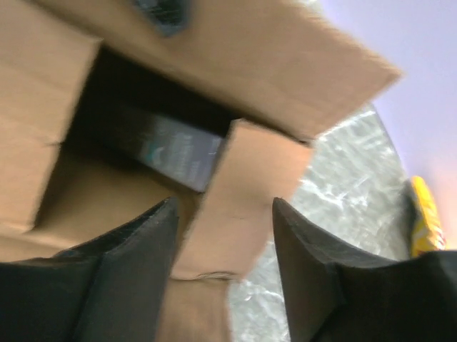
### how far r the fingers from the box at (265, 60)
0.075 m

